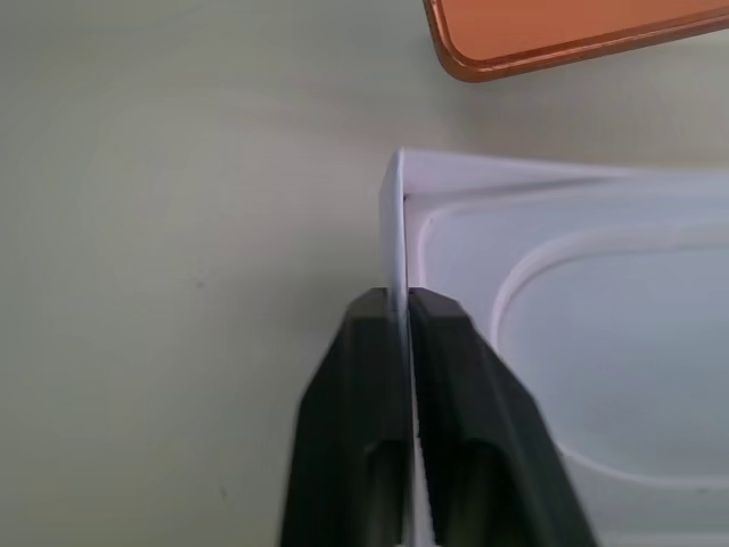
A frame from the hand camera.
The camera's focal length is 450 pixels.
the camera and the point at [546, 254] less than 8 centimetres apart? No.
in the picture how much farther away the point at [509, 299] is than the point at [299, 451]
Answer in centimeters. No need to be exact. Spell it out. Five centimetres.
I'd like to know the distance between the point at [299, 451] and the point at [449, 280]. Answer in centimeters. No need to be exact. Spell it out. Seven centimetres.
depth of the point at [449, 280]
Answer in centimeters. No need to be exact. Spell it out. Twelve centimetres.
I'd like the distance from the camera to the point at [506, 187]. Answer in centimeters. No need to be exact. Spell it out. Twelve centimetres.
